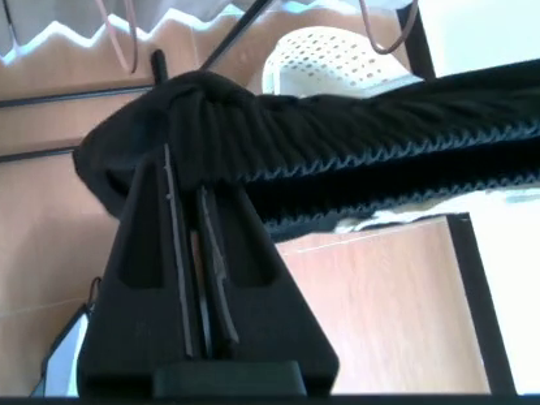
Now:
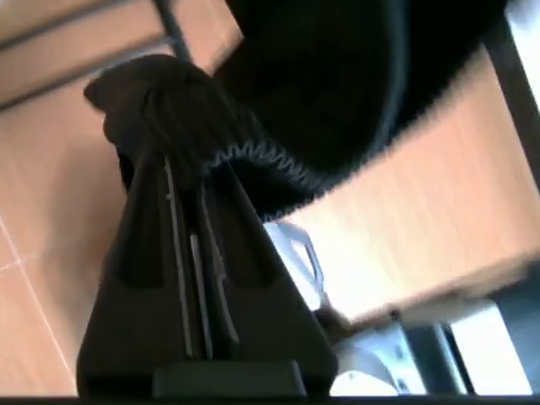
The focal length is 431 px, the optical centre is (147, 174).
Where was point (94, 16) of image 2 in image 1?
[101, 99]
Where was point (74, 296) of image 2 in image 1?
[8, 375]
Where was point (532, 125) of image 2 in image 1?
[480, 293]
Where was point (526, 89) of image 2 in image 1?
[477, 257]
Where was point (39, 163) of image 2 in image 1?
[10, 224]
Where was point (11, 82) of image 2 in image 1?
[4, 139]
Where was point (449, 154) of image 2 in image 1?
[405, 304]
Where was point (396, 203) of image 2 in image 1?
[351, 343]
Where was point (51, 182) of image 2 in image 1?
[16, 247]
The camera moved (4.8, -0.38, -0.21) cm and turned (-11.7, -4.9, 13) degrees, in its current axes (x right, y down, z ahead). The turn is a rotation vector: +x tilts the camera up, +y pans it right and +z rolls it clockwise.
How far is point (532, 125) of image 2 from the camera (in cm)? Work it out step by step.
Match in image 1: (480, 293)
Lens distortion: too large to triangulate
Depth by eye: about 140.0 cm
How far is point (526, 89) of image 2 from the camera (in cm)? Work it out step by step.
Match in image 1: (477, 257)
Lens distortion: too large to triangulate
Depth by eye: about 138.2 cm
